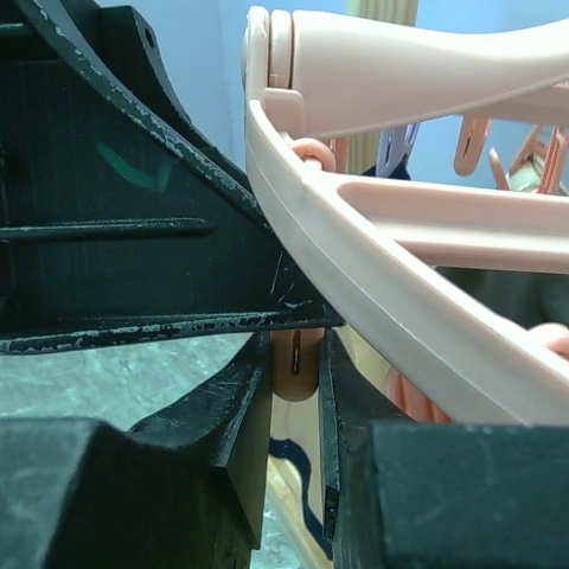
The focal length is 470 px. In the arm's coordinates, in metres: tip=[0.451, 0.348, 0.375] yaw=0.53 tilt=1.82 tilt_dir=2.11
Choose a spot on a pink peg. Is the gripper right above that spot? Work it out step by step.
Pink peg: at (299, 362)
Spot straight below the gripper: (295, 340)
Offset right in the image ≈ 0.002 m
Offset up in the image ≈ -0.019 m
Image right, in the arm's axes = (cos(yaw), sin(yaw)) = (cos(0.53), sin(0.53)) = (0.863, 0.506)
Image up, in the arm's axes = (-sin(yaw), cos(yaw)) = (-0.506, 0.863)
Move = offset right × image right + offset up × image up = 0.002 × (0.863, 0.506) + (-0.019) × (-0.506, 0.863) = (0.011, -0.015) m
Target = tip + move = (0.451, 0.348) + (0.011, -0.015) = (0.462, 0.333) m
Distance to move = √(0.011² + (-0.015)²) = 0.019 m
Lined up (within 0.02 m)? 0.019 < 0.02, so yes
